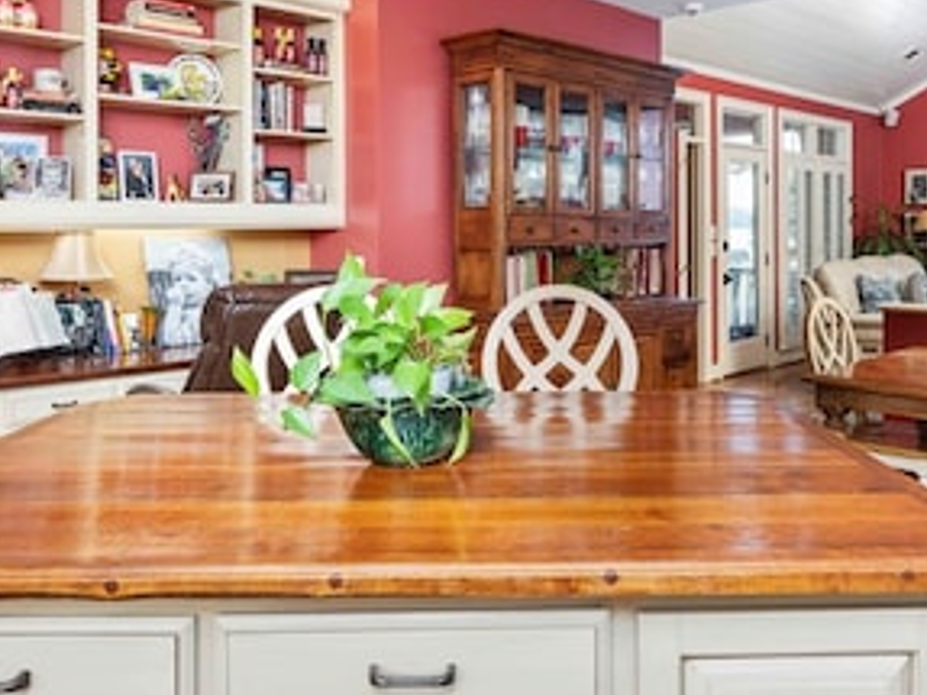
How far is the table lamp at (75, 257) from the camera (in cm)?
368.8
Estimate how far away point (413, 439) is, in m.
1.582
